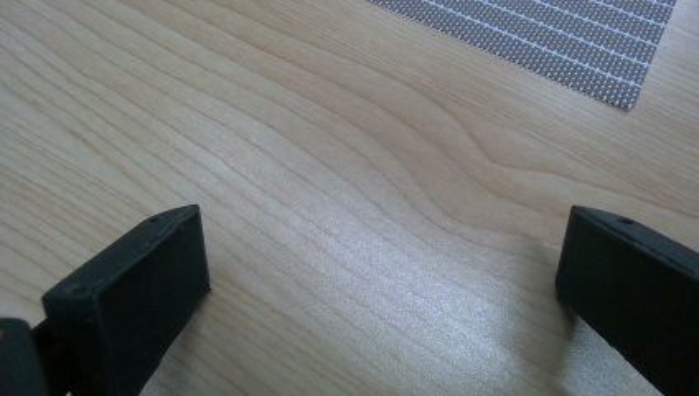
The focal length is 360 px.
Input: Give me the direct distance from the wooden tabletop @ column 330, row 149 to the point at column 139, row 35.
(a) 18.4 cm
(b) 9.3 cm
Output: (b)
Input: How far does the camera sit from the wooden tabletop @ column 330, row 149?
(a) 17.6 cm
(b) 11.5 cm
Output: (b)
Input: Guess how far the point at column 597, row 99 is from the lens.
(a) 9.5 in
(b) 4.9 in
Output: (b)
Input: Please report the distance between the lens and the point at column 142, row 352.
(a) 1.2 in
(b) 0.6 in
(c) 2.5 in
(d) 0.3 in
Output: (c)
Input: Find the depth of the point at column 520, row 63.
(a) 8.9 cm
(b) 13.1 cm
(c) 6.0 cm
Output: (b)
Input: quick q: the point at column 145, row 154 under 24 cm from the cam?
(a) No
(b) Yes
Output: (b)
